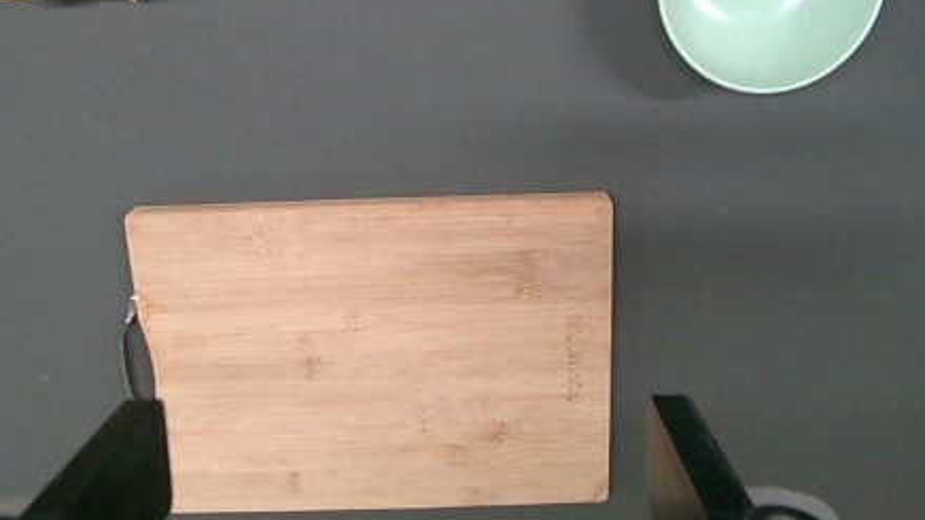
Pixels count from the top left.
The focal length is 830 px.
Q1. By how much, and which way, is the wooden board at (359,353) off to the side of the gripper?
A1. 6.3 cm left

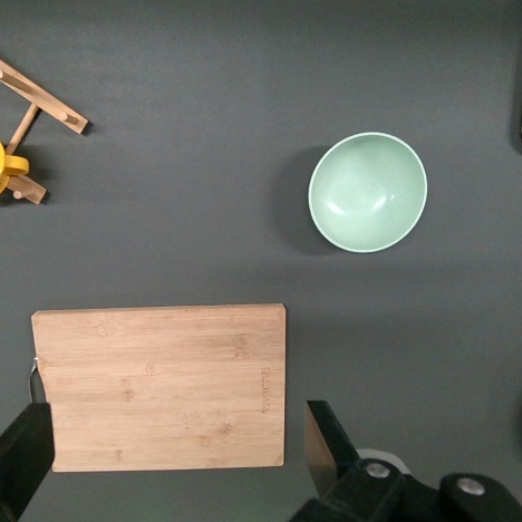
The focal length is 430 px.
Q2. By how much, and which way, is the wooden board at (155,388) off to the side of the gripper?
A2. 6.1 cm left

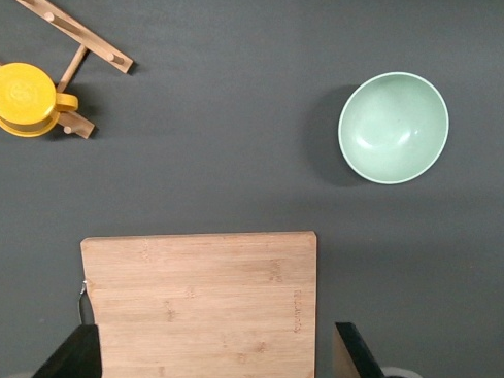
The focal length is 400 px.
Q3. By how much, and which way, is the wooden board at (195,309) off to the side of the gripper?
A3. 6.0 cm left

